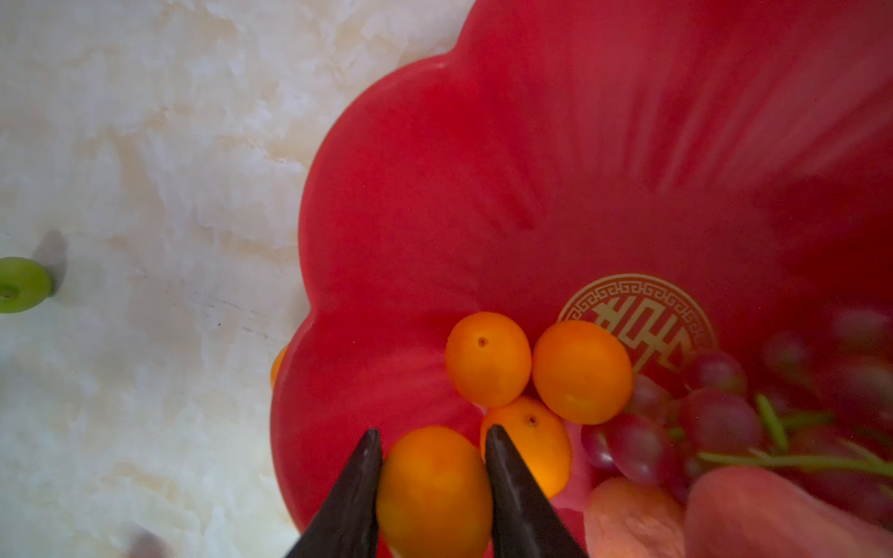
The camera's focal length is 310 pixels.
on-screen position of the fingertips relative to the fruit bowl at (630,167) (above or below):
below
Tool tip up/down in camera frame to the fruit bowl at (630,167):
up
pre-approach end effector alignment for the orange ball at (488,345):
right: 2 cm, then up: 1 cm
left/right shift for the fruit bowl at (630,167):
right: 7 cm
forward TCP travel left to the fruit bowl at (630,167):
6 cm
